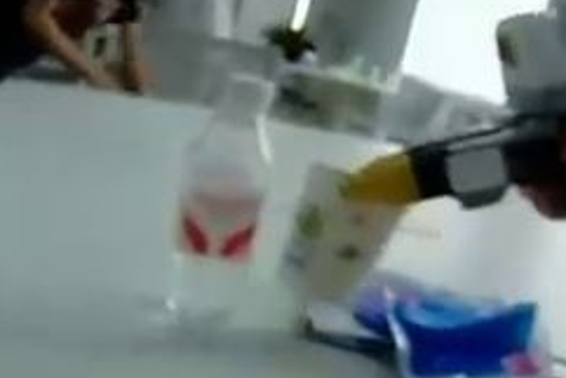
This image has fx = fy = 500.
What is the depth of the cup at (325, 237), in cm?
32.1
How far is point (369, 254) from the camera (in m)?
0.317
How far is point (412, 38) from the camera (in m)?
4.370
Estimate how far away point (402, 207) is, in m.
0.299
